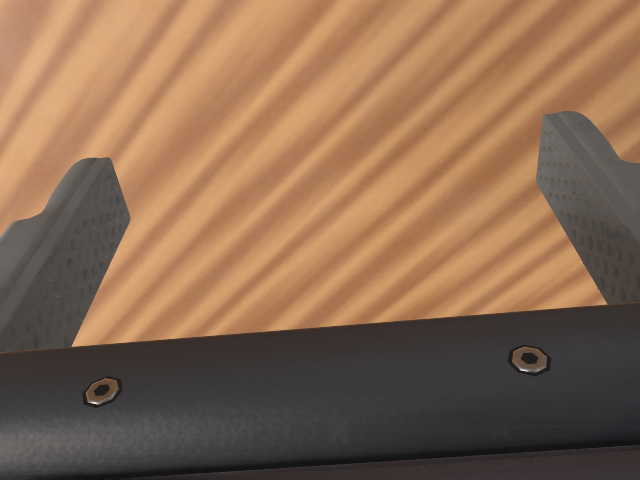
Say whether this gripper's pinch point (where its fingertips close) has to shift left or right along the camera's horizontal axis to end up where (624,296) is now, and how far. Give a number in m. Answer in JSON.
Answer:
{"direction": "right", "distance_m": 0.055}

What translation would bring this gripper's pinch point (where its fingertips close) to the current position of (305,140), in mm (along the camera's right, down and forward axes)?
(-8, -25, 109)

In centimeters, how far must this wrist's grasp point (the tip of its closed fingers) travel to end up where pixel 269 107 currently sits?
11.0

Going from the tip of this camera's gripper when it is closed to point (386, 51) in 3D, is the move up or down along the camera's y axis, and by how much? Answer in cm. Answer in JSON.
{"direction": "up", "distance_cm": 5.8}

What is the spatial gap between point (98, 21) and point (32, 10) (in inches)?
0.99

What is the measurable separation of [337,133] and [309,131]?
0.01m

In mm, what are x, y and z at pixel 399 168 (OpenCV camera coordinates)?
(36, -33, 280)

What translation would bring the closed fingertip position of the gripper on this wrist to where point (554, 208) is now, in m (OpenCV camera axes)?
(0.056, 0.011, -0.012)

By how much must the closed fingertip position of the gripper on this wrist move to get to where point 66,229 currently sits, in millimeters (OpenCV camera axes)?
(-56, 17, -30)

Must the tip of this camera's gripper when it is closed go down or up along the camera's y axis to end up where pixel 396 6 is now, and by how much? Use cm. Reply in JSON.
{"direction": "up", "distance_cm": 7.2}

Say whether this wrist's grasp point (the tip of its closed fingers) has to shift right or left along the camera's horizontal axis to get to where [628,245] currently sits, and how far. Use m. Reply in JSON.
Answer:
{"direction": "right", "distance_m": 0.054}

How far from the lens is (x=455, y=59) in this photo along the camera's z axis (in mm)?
252

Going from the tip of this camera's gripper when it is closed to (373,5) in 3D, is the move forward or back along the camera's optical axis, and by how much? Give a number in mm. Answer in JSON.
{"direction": "forward", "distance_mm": 77}

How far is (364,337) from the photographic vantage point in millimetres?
76

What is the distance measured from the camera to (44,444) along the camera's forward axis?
0.223ft

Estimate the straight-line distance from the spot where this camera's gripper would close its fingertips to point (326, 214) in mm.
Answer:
132

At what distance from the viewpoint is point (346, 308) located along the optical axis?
329 mm

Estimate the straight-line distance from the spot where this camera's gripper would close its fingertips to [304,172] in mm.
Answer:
120

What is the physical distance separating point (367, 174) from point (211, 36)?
91mm

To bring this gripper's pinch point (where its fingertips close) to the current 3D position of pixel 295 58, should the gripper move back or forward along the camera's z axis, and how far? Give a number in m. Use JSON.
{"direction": "forward", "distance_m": 0.088}
